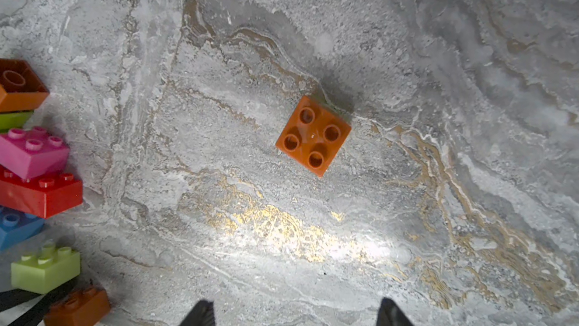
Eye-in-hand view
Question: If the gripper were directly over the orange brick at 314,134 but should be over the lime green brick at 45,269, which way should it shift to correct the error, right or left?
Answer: Left

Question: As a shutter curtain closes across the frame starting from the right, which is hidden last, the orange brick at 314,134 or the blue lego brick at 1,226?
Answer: The blue lego brick

